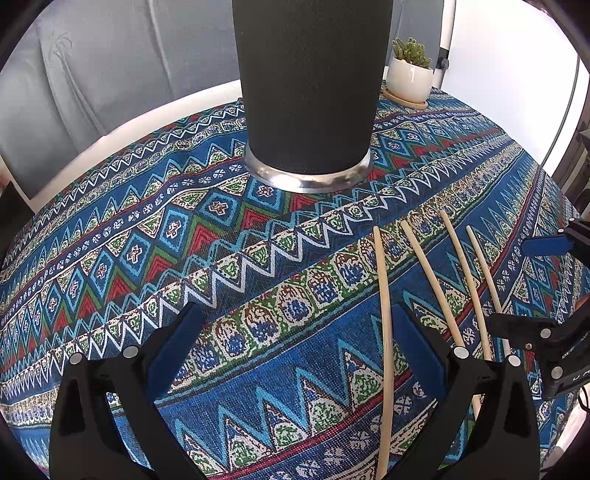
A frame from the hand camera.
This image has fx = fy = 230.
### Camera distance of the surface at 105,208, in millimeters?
165

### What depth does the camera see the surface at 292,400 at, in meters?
0.090

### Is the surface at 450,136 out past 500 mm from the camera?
No.

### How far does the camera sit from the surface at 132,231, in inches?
5.8

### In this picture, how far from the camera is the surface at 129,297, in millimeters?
117

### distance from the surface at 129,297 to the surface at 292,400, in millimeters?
117

